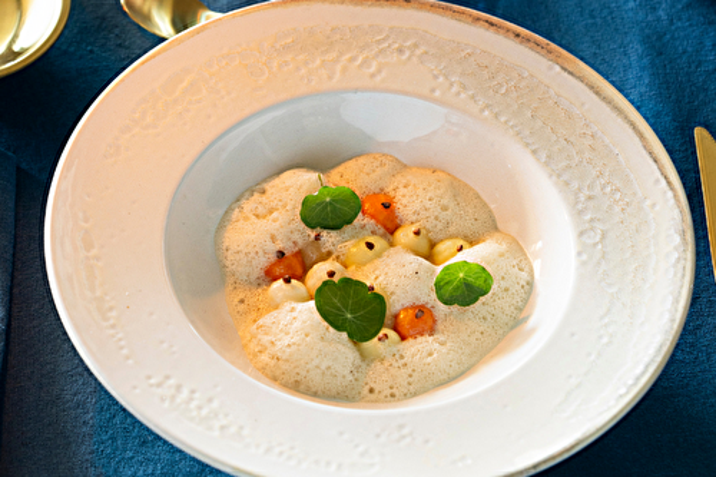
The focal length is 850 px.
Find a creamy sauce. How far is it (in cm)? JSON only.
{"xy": [391, 275], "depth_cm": 32.4}
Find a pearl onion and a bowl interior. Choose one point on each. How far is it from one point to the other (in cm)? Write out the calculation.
Pearl onion: at (378, 344), depth ≈ 31.1 cm
Bowl interior: at (351, 138), depth ≈ 35.5 cm
Gap across the image ≈ 8.2 cm
Depth gap = 35.5 - 31.1 = 4.4 cm
Distance = √(gap across the image² + depth gap²) = √(8.2² + 4.4²) = 9.3 cm
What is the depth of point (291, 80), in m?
0.330
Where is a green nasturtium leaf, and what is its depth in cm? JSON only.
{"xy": [351, 308], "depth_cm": 30.4}
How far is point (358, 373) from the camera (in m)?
0.310
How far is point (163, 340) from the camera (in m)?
0.286
